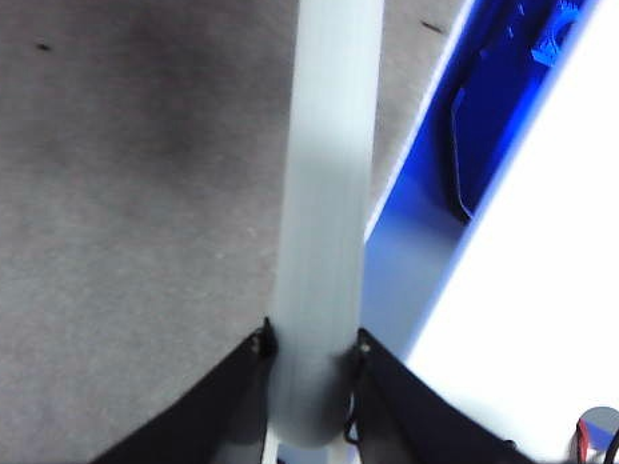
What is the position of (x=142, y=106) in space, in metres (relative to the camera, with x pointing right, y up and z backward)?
(-0.069, 0.052, -0.249)

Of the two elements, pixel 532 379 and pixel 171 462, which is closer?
pixel 171 462

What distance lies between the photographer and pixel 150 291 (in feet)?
0.874

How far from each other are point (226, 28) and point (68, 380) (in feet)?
0.574

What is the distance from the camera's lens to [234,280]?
25.9cm

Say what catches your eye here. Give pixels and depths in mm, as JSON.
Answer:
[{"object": "cup brush", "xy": [328, 172], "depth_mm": 116}]

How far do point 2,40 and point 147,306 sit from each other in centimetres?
12.7

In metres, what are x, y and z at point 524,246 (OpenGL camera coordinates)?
(0.082, -0.005, -0.232)

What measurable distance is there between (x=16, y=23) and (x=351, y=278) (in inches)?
8.15

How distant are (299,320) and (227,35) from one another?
155 millimetres

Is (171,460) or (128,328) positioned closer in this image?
(171,460)

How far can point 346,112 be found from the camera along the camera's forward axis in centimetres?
11.6

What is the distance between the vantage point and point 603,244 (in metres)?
0.227

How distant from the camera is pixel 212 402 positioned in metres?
0.097

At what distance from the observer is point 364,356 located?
0.378ft

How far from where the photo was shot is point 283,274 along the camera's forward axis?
12.0 centimetres

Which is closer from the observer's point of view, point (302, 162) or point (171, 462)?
point (171, 462)

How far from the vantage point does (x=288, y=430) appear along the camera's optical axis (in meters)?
0.119
